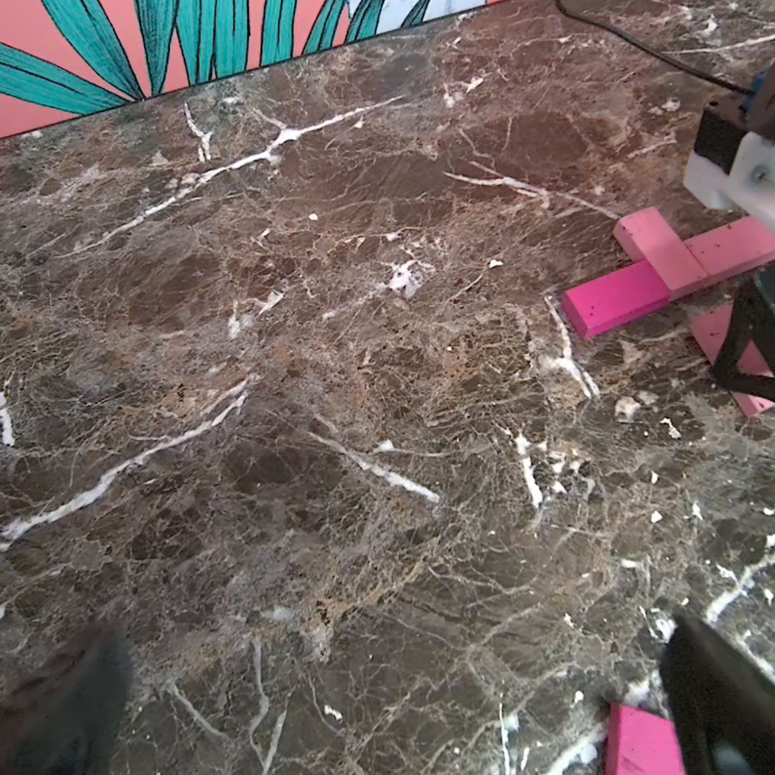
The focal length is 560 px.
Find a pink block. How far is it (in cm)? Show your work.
Position in the image: (627, 293)
Endpoints: (569, 318), (662, 279)
Apparent size = √((662 - 569)² + (318 - 279)²) = 101 px
Real size ≈ 6.6 cm
Distance from the camera = focal length · real size / apparent size = 560 · 6.6 / 101 = 36.6 cm
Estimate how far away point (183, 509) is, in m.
0.32
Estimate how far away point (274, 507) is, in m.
0.32
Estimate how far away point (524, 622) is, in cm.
28.3
